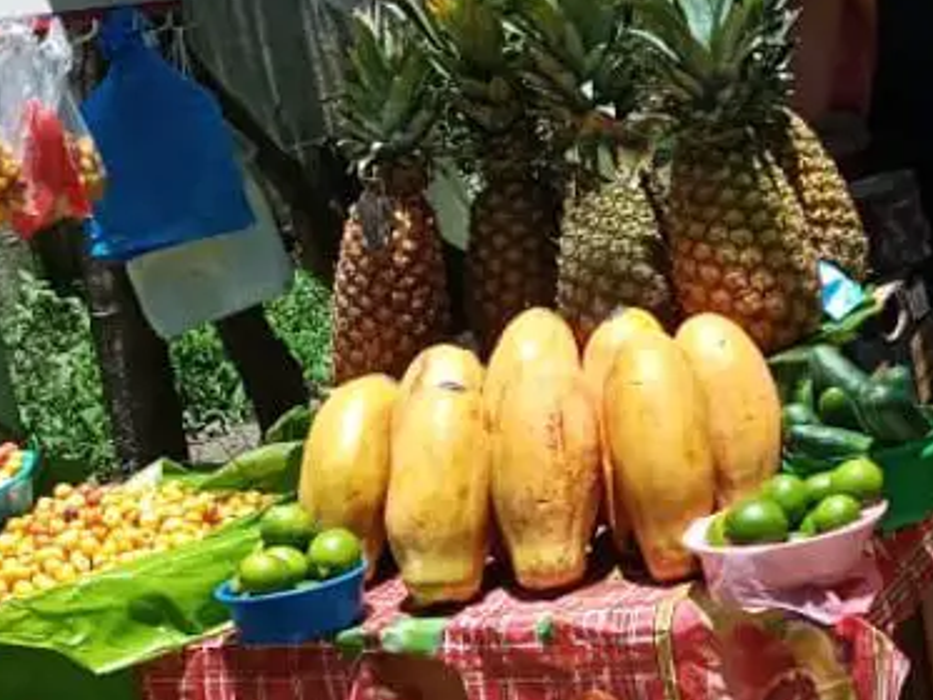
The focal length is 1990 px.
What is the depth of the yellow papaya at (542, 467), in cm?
249.8
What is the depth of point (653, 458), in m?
2.45
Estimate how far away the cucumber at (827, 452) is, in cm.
246.9
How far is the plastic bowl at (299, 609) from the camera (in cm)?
248.6
